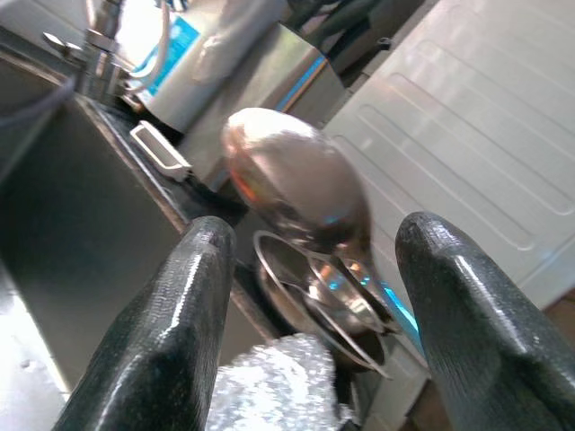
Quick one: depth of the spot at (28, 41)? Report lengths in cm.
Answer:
The spot at (28, 41) sits about 42.7 centimeters away.
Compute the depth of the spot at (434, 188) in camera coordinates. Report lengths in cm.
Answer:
It's roughly 64.9 centimeters from the lens.
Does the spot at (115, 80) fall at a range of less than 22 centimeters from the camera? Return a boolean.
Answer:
false
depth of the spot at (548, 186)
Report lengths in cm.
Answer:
Close to 58.6 centimeters.
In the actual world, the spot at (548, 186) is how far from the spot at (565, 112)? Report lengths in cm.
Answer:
Best guess: 12.7 centimeters.
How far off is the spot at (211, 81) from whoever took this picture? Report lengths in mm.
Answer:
Looks like 461 millimeters.
